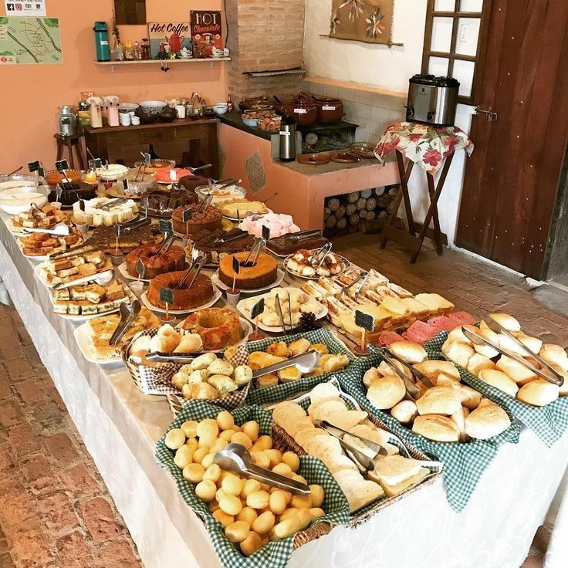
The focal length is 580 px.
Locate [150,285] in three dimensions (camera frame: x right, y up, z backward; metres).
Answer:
(-0.57, 0.00, -2.44)

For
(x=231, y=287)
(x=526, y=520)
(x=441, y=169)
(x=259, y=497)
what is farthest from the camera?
(x=441, y=169)

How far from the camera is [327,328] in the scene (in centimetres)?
229

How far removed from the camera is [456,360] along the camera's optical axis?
1.89 metres

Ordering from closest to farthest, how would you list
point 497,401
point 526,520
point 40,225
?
point 497,401 → point 526,520 → point 40,225

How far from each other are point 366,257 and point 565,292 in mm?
1667

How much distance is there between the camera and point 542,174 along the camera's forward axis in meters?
4.41

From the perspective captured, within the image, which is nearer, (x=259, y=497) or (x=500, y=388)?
(x=259, y=497)

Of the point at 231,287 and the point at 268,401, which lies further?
the point at 231,287

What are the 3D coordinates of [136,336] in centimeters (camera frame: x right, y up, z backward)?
(-51, -18, -199)

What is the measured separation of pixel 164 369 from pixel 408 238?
3.81m

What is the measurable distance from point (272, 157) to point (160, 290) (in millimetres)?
3486

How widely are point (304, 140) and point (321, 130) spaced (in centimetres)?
21

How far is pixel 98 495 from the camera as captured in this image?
8.53 ft

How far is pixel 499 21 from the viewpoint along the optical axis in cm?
444

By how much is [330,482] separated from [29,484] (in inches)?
72.1

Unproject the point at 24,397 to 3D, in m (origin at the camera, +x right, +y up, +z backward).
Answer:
(-1.46, -0.64, -3.26)

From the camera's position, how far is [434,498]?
5.27ft

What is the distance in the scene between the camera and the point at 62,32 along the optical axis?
576 cm

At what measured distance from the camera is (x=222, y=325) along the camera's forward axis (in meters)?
2.17

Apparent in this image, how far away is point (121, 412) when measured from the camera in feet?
6.28

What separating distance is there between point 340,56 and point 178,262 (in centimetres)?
430

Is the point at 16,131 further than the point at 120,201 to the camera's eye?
Yes
